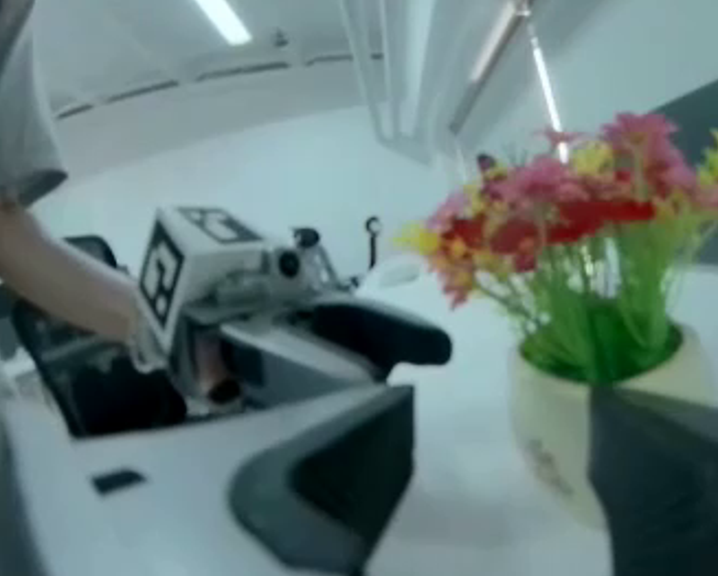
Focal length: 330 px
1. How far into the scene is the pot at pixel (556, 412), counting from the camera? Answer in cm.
13.1 centimeters.
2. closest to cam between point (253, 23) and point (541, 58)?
Point (541, 58).
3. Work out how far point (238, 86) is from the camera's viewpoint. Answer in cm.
380.4 centimeters.
